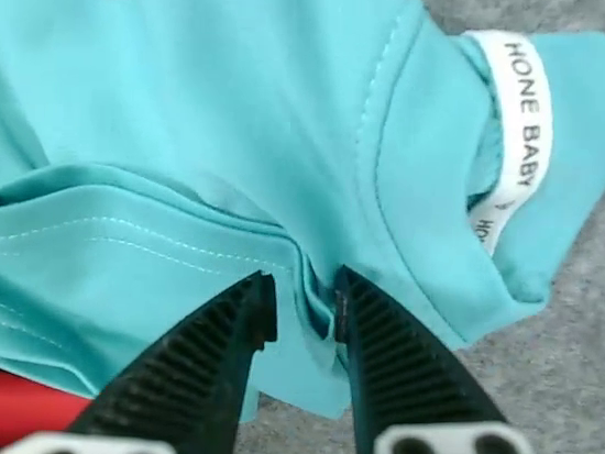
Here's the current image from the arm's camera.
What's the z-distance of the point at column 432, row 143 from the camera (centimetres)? Approximately 11.9cm
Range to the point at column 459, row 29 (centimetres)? Approximately 11.5cm
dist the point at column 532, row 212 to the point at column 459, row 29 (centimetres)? Approximately 4.9cm
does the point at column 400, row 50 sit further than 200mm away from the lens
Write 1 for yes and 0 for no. 0
